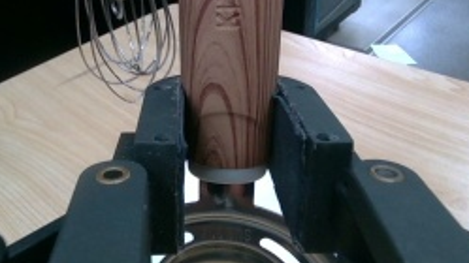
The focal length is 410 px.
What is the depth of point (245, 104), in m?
0.095
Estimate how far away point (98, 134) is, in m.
0.430
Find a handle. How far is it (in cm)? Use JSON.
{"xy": [232, 15], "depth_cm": 9.0}
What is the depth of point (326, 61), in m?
0.512
